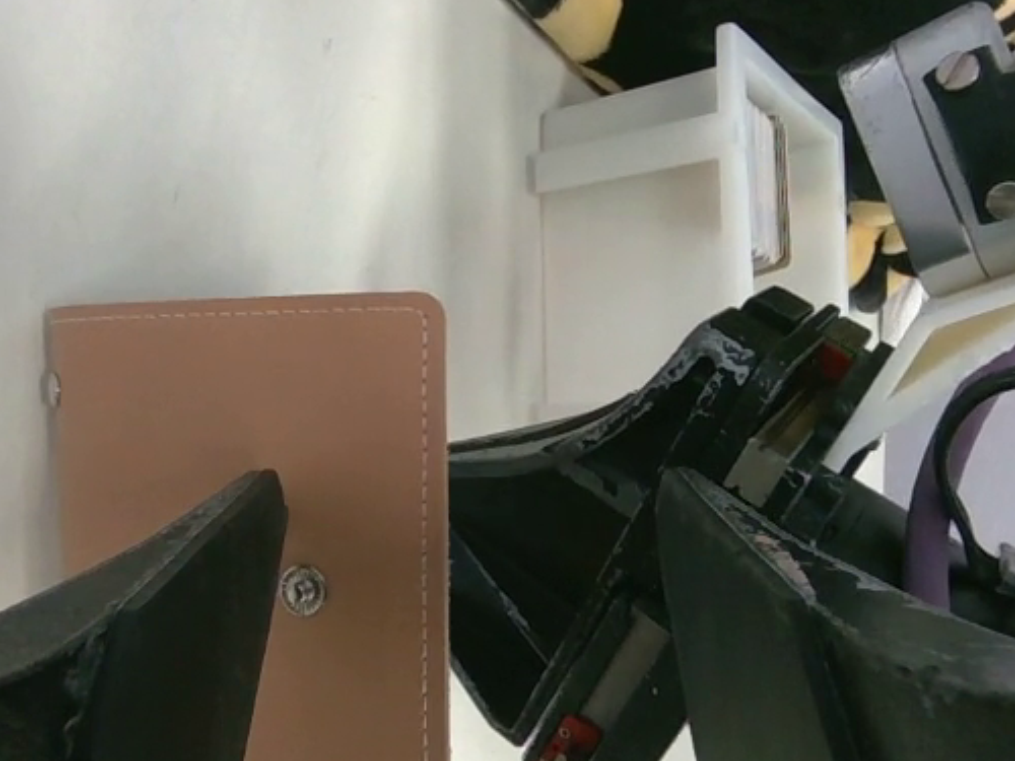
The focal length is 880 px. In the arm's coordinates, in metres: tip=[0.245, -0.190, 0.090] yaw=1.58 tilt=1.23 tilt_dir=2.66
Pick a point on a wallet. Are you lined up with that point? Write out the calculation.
Wallet: at (218, 388)
Where the gripper would land, going straight down: (448, 489)
Gap right in the picture ~ -0.025 m
Gap up in the picture ~ 0.017 m
Picture right, in the arm's axes = (cos(yaw), sin(yaw)) = (cos(1.58), sin(1.58)) = (-0.009, 1.000)
Picture up, in the arm's axes = (-sin(yaw), cos(yaw)) = (-1.000, -0.009)
Move = gap right * picture right + gap up * picture up = -0.025 * (-0.009, 1.000) + 0.017 * (-1.000, -0.009) = (-0.017, -0.025) m
Goal = tip + move = (0.245, -0.190) + (-0.017, -0.025) = (0.228, -0.215) m
Distance to move = sqrt((-0.017)**2 + (-0.025)**2) = 0.030 m
Lined up (within 0.02 m)? 0.030 >= 0.02, so no
